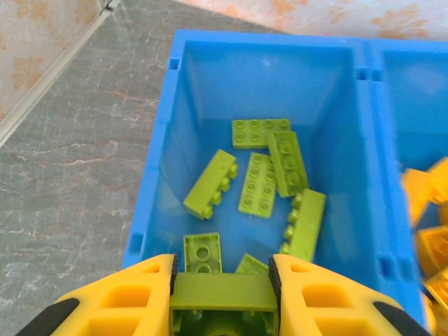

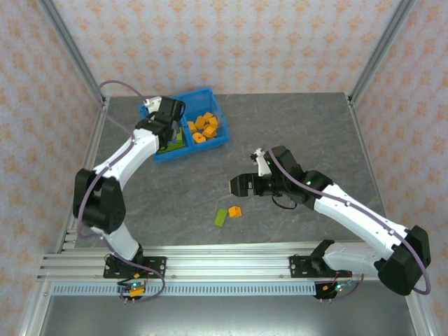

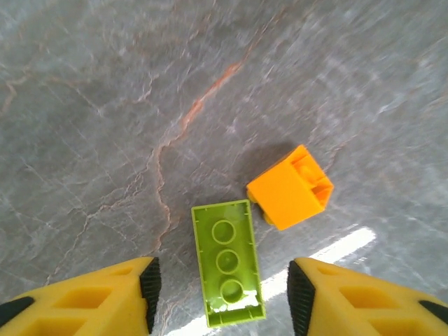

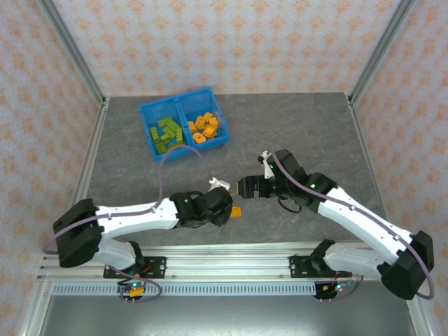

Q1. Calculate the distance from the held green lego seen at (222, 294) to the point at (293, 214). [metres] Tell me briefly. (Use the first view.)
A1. approx 0.179m

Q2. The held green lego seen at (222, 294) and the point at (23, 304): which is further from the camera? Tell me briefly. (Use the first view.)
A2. The more distant is the point at (23, 304).

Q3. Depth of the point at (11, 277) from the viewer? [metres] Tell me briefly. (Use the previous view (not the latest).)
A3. 0.150m.

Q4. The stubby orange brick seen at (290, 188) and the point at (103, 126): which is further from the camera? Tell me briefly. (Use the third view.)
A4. The point at (103, 126) sits farther back.

